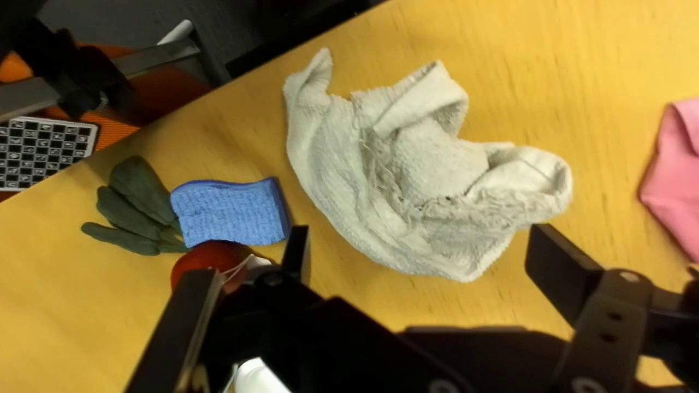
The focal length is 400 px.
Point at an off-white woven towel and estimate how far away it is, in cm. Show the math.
Position in the image: (428, 195)
Endpoints: (296, 73), (508, 243)
Span in the image = √((508 - 296)² + (243 - 73)²) = 272 px
Real span ≈ 20.6 cm
Distance from the camera = focal length · real span / span in the image = 400 · 20.6 / 272 = 30.3 cm
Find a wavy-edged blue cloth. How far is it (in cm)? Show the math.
Position in the image: (234, 212)
Endpoints: (177, 214), (286, 210)
Span in the image = √((286 - 177)² + (214 - 210)²) = 109 px
Real span ≈ 11.3 cm
Distance from the camera = focal length · real span / span in the image = 400 · 11.3 / 109 = 41.5 cm
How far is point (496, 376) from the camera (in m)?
0.080
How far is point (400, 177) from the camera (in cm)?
29.2
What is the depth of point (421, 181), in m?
0.280
